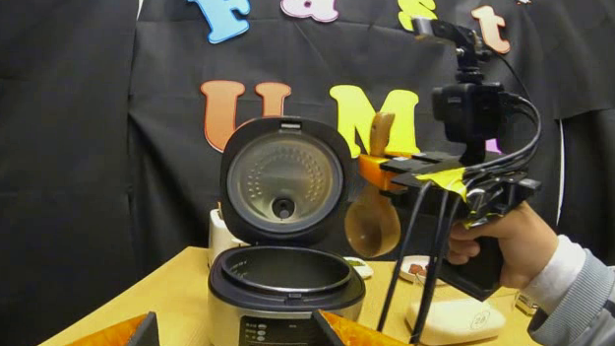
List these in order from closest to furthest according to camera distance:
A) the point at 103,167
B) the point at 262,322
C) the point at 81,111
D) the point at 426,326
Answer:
the point at 262,322 → the point at 426,326 → the point at 81,111 → the point at 103,167

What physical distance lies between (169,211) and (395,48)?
3.661ft

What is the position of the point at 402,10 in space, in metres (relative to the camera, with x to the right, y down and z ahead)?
(0.440, -0.767, 1.123)

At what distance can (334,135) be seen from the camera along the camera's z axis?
1.665 ft

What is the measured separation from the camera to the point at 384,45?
1.13 metres

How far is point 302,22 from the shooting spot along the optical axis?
1098 mm

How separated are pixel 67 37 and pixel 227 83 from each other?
1.960 feet

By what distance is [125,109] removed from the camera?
3.123 feet

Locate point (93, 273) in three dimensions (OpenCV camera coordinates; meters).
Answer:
(-0.688, 0.382, 0.809)

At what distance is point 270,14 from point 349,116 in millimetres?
550

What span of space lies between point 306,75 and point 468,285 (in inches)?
39.97

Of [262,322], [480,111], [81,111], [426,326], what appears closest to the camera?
[480,111]

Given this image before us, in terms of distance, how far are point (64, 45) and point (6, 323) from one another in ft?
3.17

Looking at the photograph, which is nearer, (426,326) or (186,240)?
(426,326)

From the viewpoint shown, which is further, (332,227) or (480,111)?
(332,227)

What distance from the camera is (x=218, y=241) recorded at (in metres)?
0.71

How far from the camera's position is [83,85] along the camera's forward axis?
30.00 inches

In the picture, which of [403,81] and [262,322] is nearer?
[262,322]

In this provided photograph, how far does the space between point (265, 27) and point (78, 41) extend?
2.245ft

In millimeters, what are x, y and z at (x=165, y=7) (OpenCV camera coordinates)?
(-535, -779, 1018)

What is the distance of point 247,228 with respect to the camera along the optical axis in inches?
21.18

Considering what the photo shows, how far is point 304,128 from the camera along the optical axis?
0.50 metres

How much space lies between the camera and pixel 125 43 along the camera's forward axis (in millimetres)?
915
